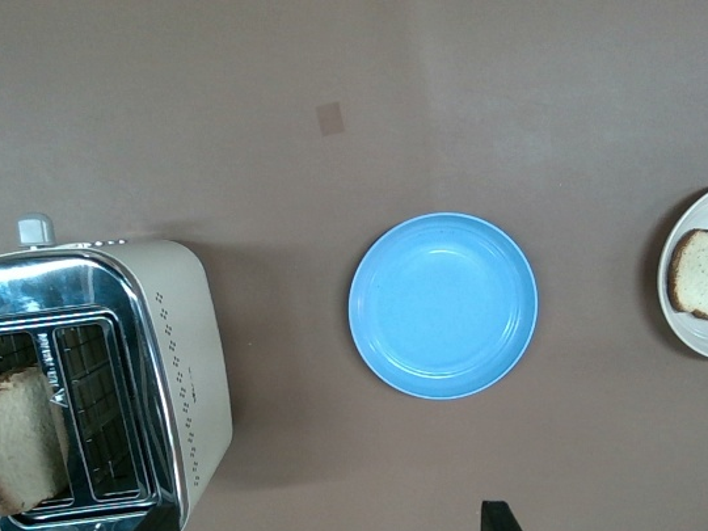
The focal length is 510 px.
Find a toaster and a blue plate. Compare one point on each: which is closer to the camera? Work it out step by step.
Toaster: pixel (113, 315), depth ≈ 36.4 cm
Blue plate: pixel (445, 287), depth ≈ 54.4 cm
Depths: 36.4 < 54.4
Closer to the camera: toaster
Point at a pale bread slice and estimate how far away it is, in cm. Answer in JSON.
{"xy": [11, 438], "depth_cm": 35.7}
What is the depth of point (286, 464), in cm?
58.8
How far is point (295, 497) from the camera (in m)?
0.596
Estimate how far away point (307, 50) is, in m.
0.502
